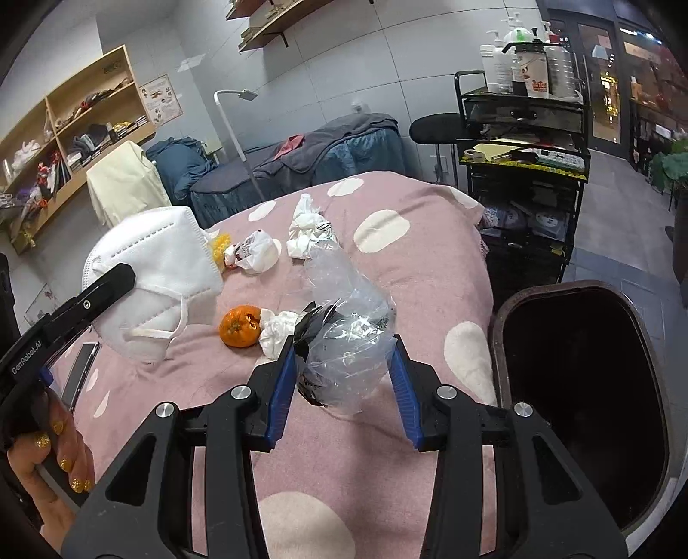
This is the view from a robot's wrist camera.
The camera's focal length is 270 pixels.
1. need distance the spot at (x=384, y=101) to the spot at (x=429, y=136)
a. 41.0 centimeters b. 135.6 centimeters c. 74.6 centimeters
a.
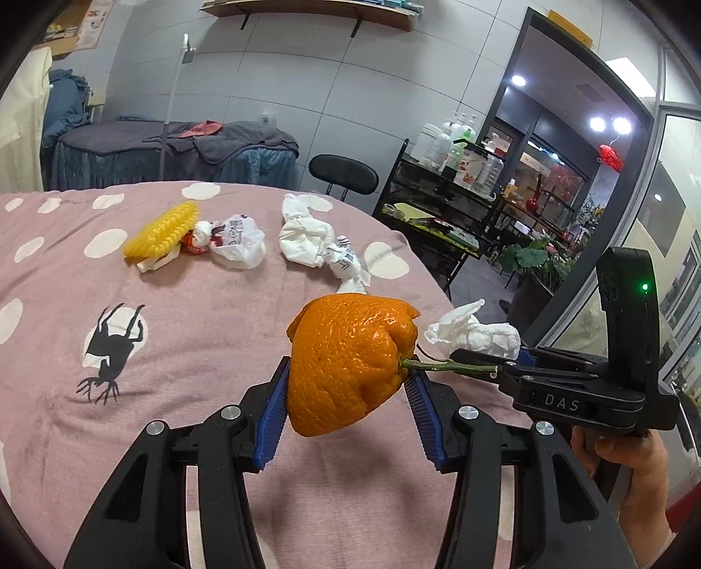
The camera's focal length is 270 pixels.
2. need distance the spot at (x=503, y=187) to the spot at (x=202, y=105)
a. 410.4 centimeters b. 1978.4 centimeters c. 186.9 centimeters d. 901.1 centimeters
a.
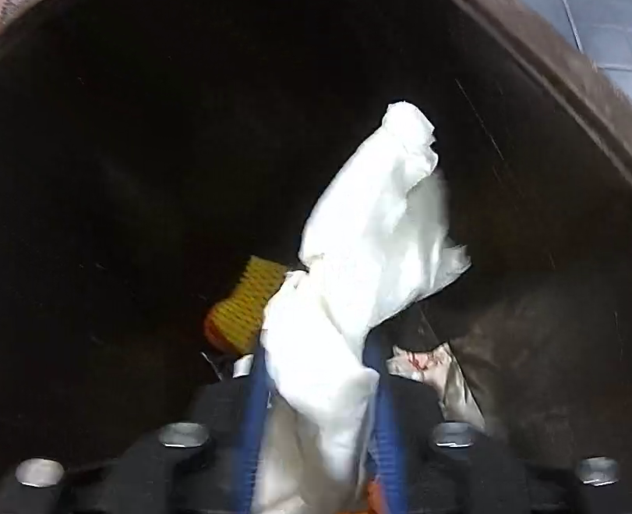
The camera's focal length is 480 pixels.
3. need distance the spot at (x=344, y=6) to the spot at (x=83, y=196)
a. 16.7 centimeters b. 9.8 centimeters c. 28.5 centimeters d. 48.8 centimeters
a.
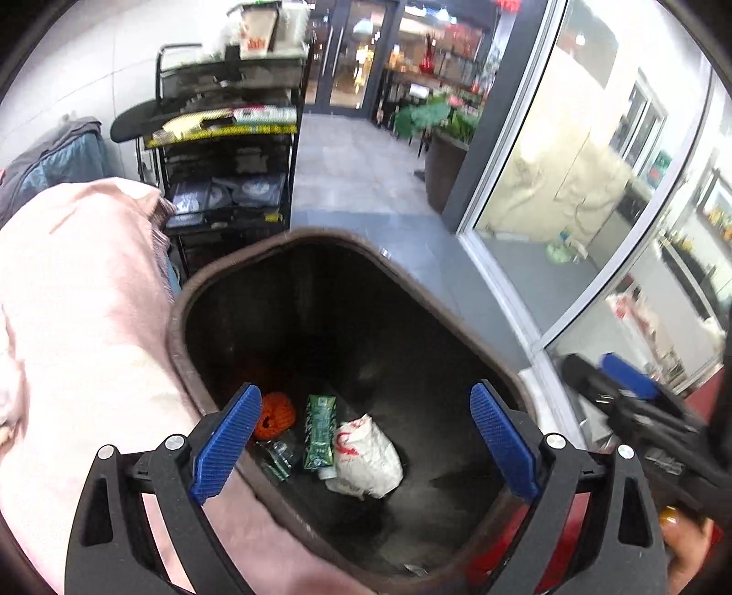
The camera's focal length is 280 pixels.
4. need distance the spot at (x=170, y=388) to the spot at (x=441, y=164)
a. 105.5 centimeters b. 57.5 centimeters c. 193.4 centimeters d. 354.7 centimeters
c.
